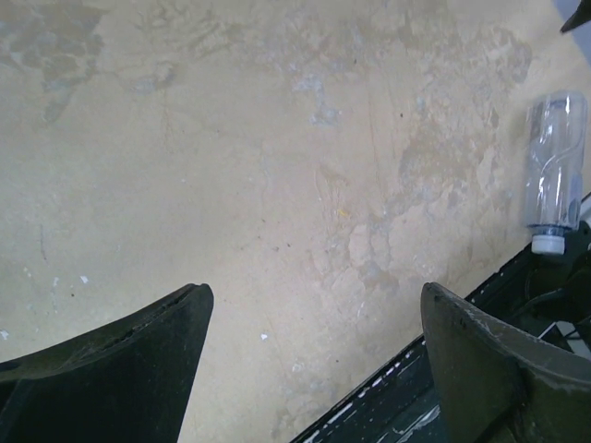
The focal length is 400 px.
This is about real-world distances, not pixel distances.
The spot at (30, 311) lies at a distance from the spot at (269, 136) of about 25.7 cm.
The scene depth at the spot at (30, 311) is 35.2 cm.
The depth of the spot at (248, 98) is 40.1 cm.
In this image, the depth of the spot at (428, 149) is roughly 42.8 cm.
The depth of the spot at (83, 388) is 7.6 cm.
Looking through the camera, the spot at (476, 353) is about 8.8 cm away.
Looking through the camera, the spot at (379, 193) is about 41.3 cm away.
